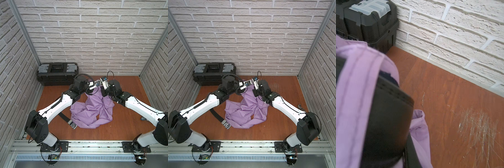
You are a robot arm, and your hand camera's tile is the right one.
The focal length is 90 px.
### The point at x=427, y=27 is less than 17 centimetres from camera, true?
nope

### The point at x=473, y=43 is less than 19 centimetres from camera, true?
nope

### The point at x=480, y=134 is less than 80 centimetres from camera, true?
yep

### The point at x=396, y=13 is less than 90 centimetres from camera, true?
yep

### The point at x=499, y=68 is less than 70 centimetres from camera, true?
yep

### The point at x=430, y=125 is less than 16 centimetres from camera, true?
nope

